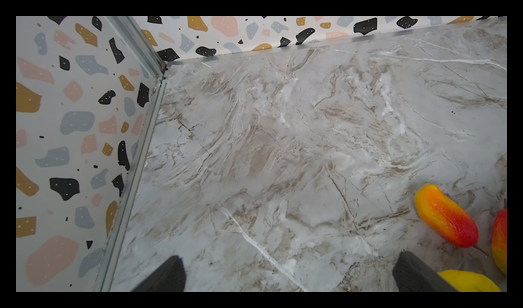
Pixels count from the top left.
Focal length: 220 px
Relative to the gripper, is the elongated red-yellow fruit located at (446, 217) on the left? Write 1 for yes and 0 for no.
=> 0
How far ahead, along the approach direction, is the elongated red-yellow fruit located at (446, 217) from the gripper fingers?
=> The approach depth from the fingertips to the elongated red-yellow fruit located at (446, 217) is about 14 centimetres.
